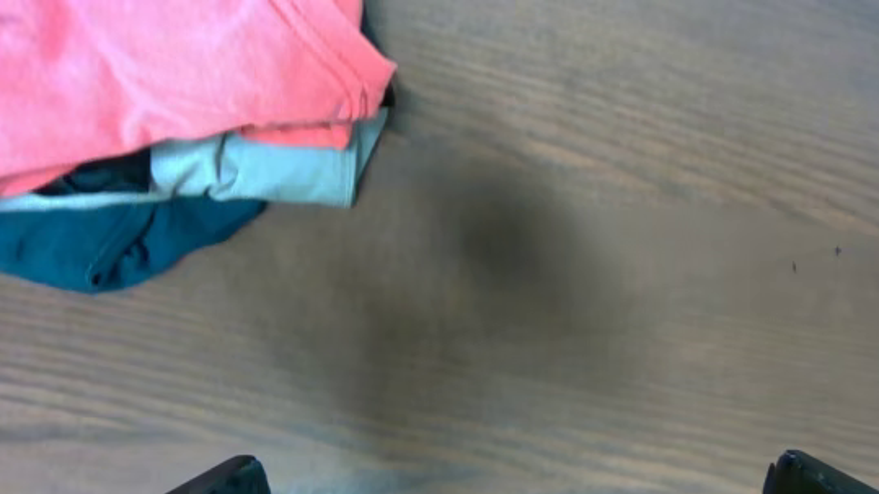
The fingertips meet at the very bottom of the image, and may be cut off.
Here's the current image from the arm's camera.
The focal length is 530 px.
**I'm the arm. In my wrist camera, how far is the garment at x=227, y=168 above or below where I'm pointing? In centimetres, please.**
Up 1.6 cm

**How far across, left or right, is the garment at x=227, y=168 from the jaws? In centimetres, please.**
Left 13.9 cm

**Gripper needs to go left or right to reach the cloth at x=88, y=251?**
Left

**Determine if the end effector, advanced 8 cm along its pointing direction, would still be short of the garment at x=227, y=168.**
Yep

